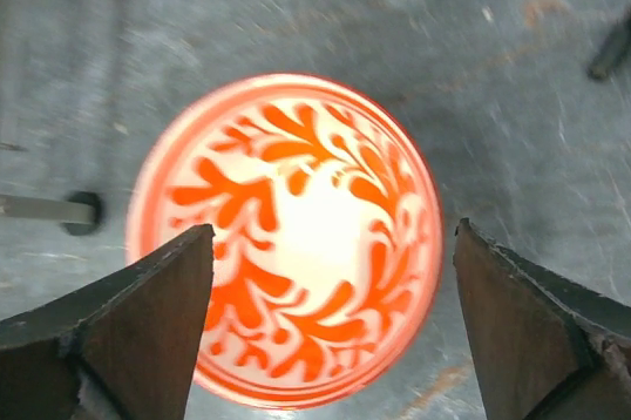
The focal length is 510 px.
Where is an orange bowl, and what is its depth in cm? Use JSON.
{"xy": [284, 163], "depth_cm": 21.7}
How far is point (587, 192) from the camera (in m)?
0.21
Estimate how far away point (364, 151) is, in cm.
19.8
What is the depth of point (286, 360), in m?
0.19
